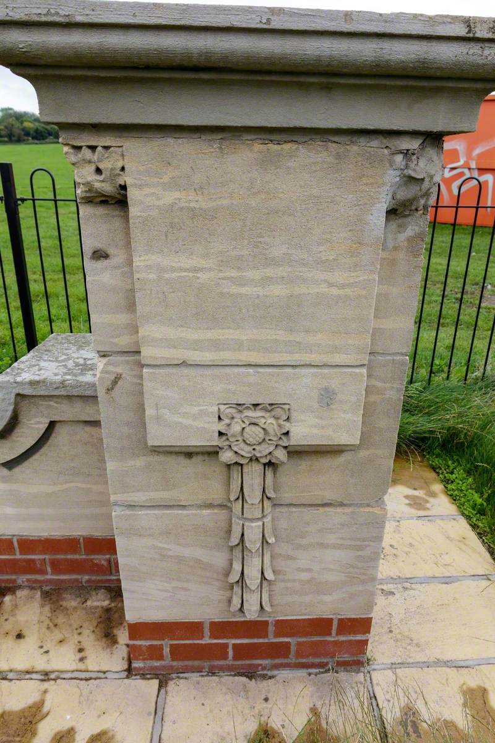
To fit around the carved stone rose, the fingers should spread 0.6 ft.
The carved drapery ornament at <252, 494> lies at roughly 7.2 ft from the camera.
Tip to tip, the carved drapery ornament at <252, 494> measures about 2.1 ft.
